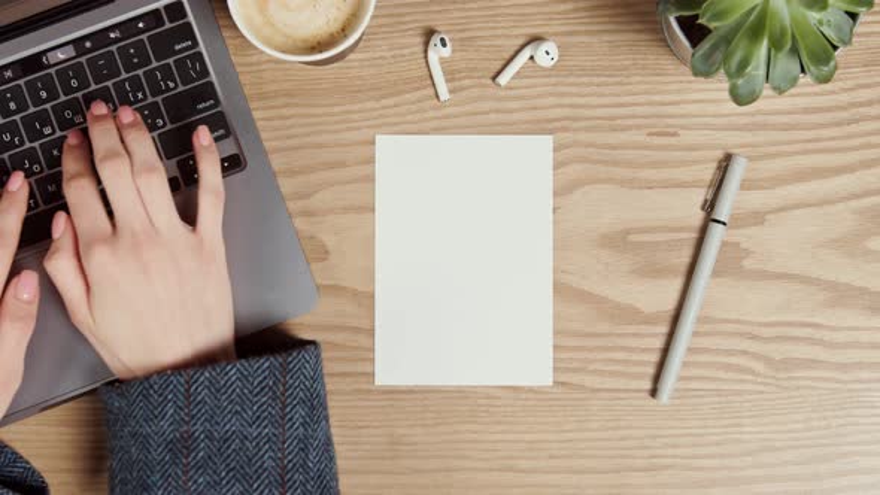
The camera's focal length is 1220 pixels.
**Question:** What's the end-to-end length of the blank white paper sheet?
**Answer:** 14.8 cm

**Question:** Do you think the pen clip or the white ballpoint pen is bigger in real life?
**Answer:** the white ballpoint pen

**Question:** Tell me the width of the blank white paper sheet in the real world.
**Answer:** 10.5 cm

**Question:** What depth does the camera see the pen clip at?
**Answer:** 72.2 cm

